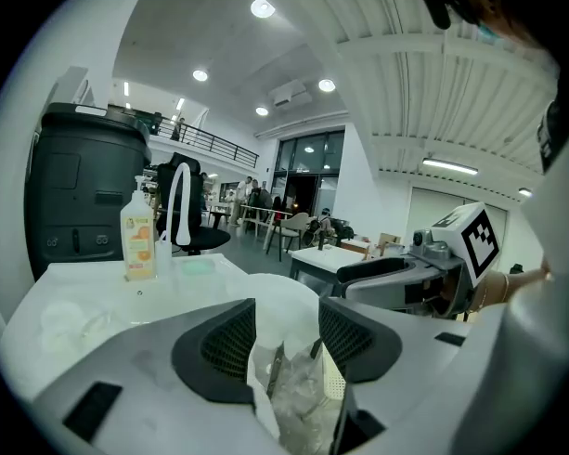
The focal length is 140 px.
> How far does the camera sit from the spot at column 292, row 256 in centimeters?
96.2 cm
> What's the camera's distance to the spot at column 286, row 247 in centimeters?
281.3 cm
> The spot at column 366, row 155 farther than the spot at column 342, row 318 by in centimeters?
270.1 cm
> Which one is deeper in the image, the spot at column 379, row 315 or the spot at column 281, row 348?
the spot at column 281, row 348
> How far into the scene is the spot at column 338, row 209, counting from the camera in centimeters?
467.0 cm
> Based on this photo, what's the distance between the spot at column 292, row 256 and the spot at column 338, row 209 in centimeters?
420.8 cm
